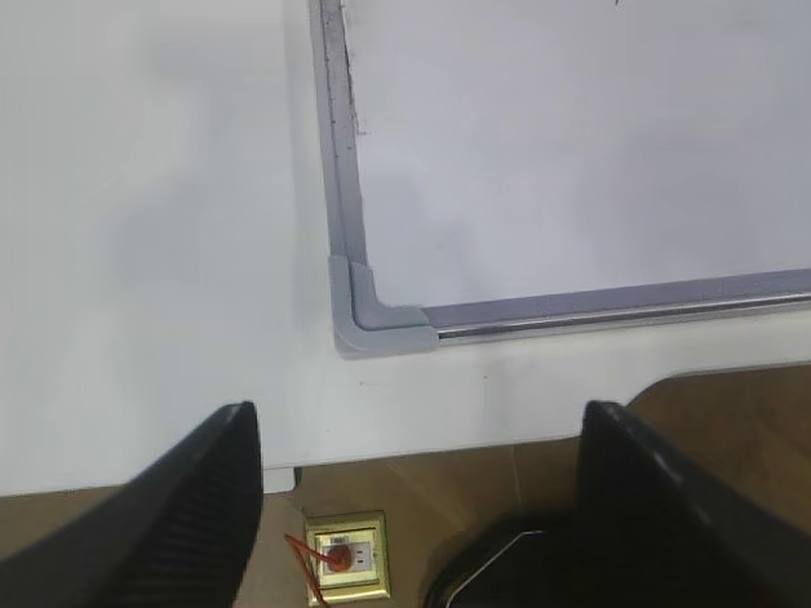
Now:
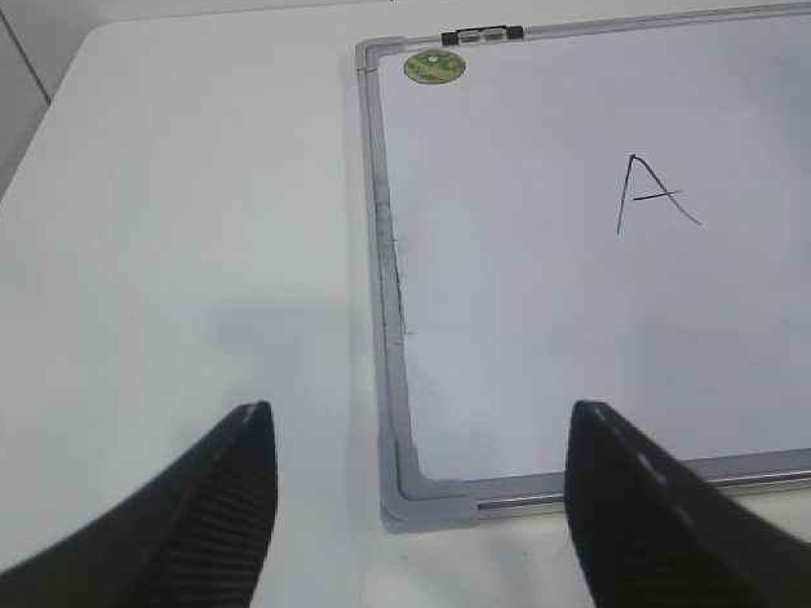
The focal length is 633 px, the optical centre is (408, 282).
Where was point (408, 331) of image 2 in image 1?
[361, 130]
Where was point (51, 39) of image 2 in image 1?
out of view
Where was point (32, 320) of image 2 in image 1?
out of view
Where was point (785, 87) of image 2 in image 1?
out of view
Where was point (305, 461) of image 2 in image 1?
[249, 284]
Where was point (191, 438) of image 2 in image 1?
[115, 257]
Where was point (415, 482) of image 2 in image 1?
[371, 309]
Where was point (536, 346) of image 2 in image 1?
[509, 152]
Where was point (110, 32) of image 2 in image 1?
out of view
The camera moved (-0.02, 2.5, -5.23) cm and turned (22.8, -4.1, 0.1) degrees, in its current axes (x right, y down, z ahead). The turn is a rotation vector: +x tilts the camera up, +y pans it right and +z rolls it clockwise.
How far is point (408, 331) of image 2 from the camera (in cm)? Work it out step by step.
In image 1: (361, 130)
Lens distortion: small
With the camera's turn undone = (361, 130) rotated by (-22.8, 4.1, -0.1) degrees = (407, 386)
Shift in y = 386 - 331 = 55 px
Pixels from centre = 386 - 282 = 104 px
Depth = (focal length × move down - pixels from centre × move ahead) / shift = (633 × 2.5 - 104 × (-5.23)) / 55 = (1582.5 - (-543.92)) / 55 = 2126.42 / 55 = 38.7 cm
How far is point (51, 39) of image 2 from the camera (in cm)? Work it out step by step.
In image 1: out of view, so can't triangulate
Estimated depth ≈ 65.7 cm
